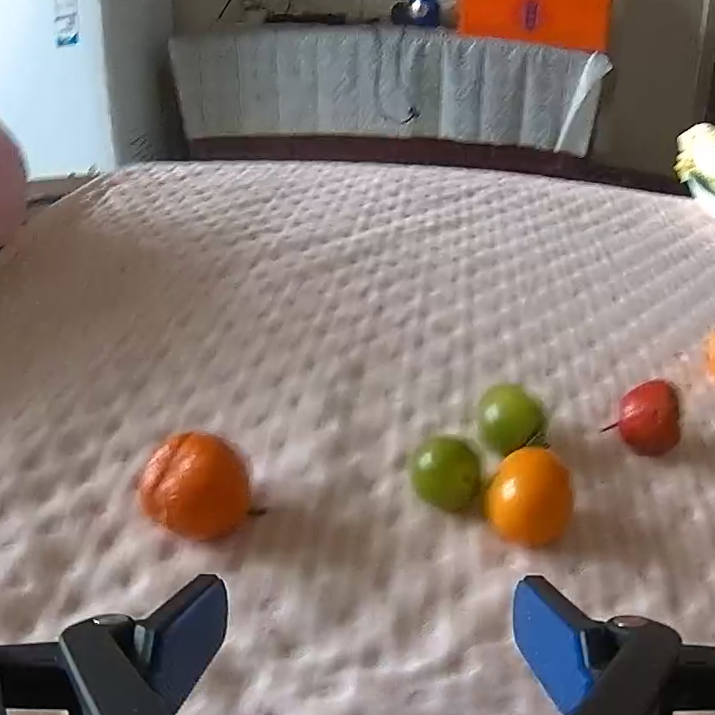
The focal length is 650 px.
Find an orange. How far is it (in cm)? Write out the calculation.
Location: (529, 501)
Endpoints: (509, 541), (553, 454)
Apparent span = √((553 − 509)² + (541 − 454)²) = 97 px
Real span ≈ 3.4 cm
Depth = focal length × real span ÷ apparent span = 650 × 3.4 ÷ 97 = 22.8 cm
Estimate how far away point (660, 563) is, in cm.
21.6
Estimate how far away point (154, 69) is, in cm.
169.7
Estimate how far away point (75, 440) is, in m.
0.26
